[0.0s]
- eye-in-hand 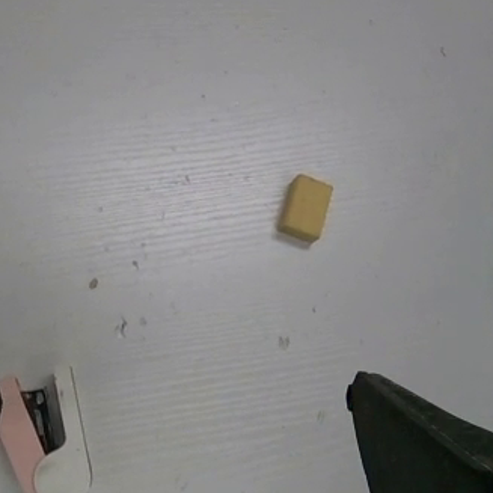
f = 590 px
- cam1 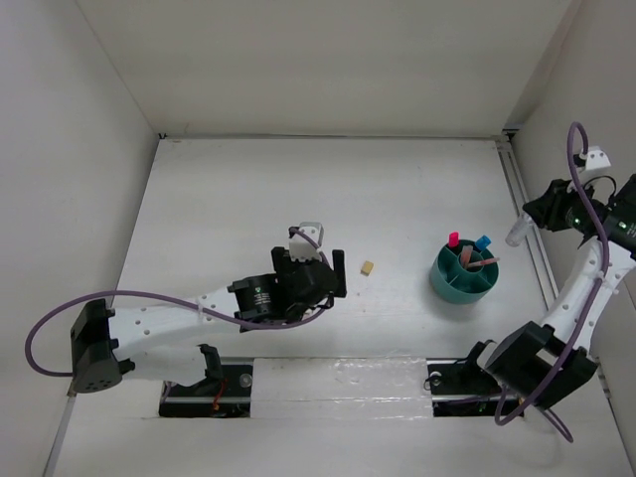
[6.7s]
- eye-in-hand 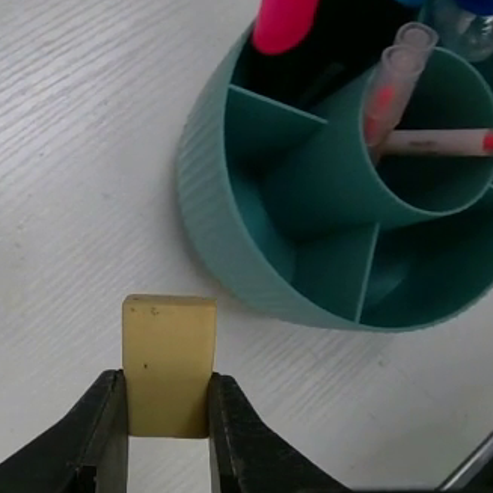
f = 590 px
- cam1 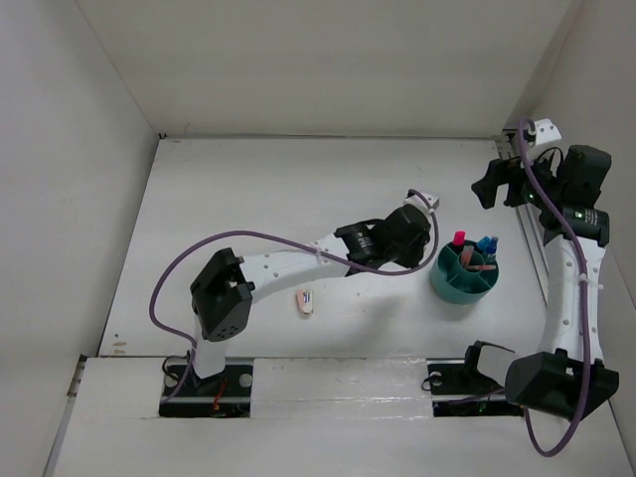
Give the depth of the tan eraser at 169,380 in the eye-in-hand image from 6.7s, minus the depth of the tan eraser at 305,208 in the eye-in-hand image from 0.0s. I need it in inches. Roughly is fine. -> -7 inches
